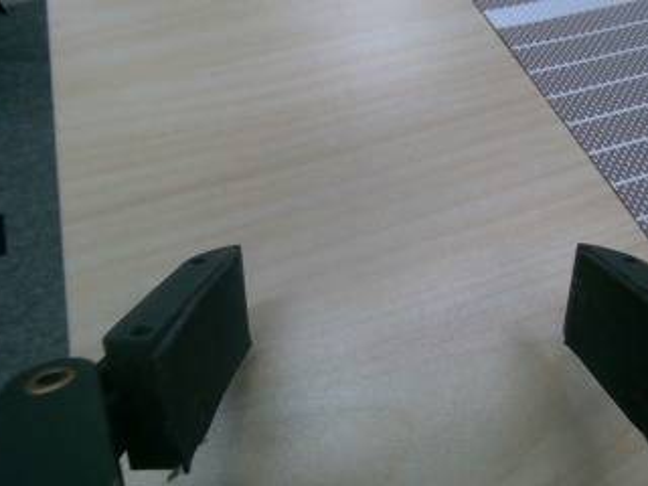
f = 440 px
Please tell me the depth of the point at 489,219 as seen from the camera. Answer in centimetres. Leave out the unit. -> 12.3
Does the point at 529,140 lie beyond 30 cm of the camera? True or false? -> false
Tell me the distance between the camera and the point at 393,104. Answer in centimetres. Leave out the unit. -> 14.6
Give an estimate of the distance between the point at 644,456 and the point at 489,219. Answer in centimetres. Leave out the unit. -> 6.8
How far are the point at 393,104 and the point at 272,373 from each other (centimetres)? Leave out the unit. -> 9.4
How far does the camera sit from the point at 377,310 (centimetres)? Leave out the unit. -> 11.3
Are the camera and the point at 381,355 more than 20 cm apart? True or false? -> false
